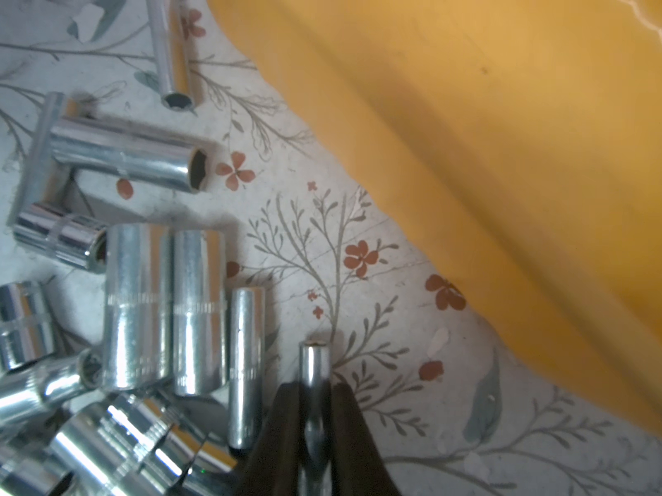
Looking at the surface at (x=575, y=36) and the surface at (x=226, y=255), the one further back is the surface at (x=575, y=36).
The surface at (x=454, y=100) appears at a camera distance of 11.9cm.
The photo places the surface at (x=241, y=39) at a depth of 11.0cm.
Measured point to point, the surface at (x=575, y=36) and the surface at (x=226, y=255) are 17.4cm apart.
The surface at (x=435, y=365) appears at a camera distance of 11.0cm.
